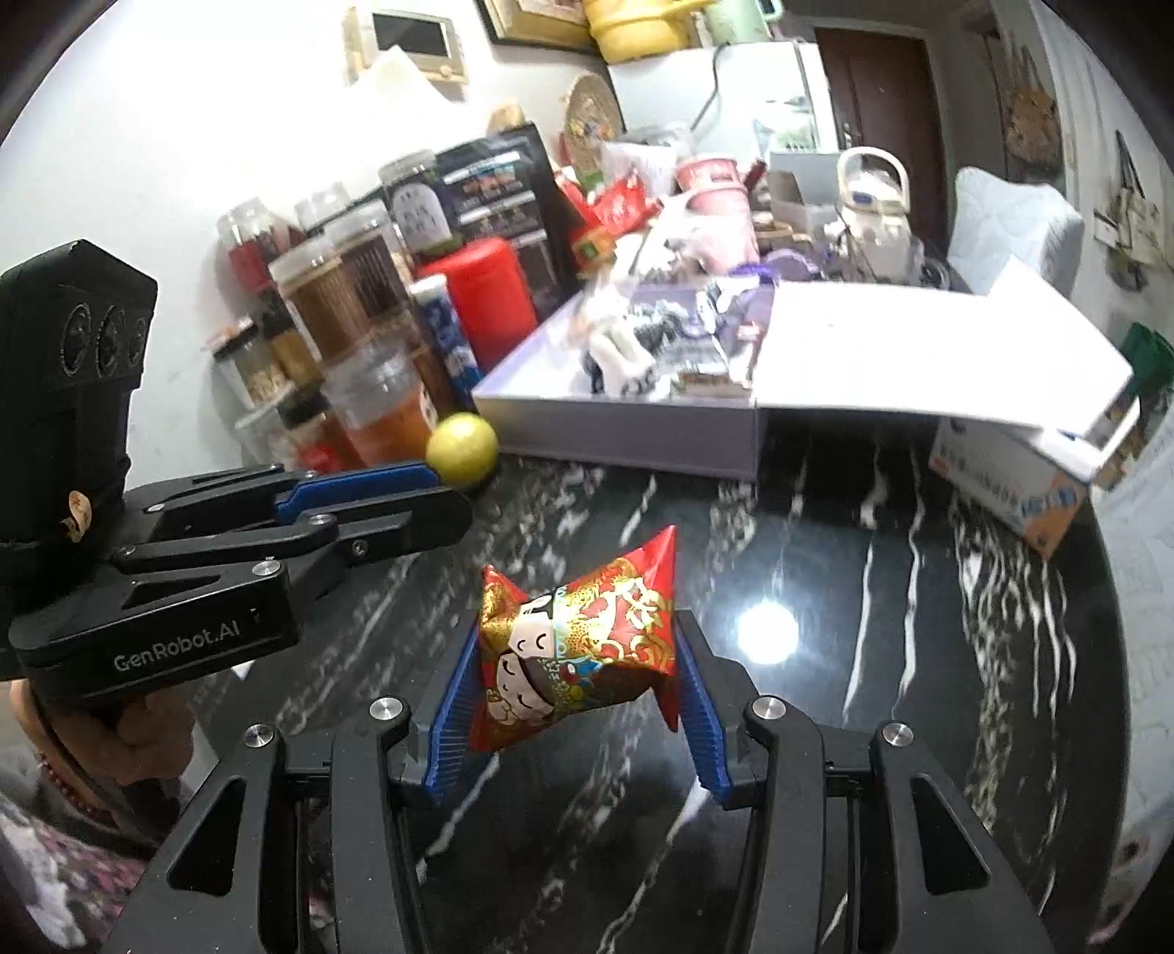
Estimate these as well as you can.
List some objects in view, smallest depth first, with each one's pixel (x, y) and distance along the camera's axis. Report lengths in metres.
- clear plastic jar: [312, 277]; 0.274 m
- clear plastic jar: [252, 238]; 0.312 m
- clear plastic jar: [314, 211]; 0.319 m
- clear plastic jar: [418, 200]; 0.334 m
- clear plastic jar: [385, 409]; 0.334 m
- clear plastic jar: [246, 360]; 0.351 m
- blue can: [436, 308]; 0.354 m
- white kettle: [874, 210]; 0.358 m
- red plastic container: [489, 291]; 0.384 m
- clear plastic jar: [290, 348]; 0.384 m

